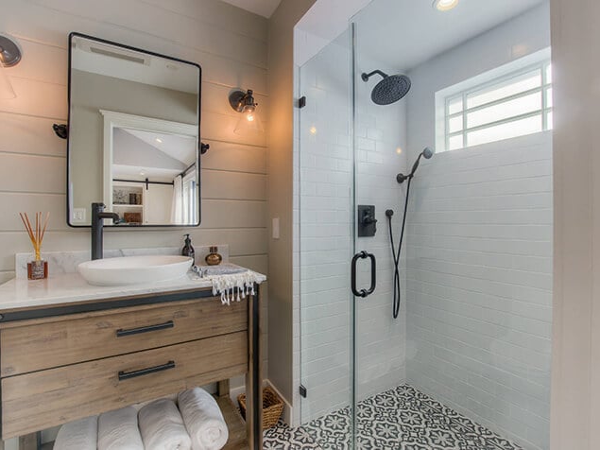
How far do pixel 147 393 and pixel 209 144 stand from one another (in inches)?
53.2

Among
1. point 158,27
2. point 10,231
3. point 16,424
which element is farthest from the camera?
point 158,27

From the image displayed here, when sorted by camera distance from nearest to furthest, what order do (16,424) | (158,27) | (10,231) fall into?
(16,424) → (10,231) → (158,27)

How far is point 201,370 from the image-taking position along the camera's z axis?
127cm

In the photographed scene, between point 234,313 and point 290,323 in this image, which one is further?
point 290,323

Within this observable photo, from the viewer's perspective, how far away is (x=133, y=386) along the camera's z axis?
3.74 feet

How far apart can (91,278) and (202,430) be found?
834 mm

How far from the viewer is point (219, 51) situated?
6.01 feet

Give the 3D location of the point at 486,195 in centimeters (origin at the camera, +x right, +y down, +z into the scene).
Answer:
(112, -18, 169)

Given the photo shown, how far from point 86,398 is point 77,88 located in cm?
142

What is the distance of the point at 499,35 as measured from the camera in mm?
1606

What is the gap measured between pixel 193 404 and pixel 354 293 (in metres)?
1.01

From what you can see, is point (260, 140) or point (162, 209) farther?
point (260, 140)

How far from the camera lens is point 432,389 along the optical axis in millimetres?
1893

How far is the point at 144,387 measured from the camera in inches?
45.5

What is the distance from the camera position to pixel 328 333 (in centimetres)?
177

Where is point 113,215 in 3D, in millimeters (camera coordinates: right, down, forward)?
(-924, -48, 1433)

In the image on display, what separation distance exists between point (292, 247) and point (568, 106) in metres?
1.32

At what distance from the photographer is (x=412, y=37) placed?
176 cm

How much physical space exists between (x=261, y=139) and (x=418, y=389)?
80.1 inches

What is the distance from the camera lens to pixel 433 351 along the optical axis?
1889mm

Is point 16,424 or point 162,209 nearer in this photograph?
point 16,424

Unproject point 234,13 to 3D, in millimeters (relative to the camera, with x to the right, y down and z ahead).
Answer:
(-423, -1377, 1863)
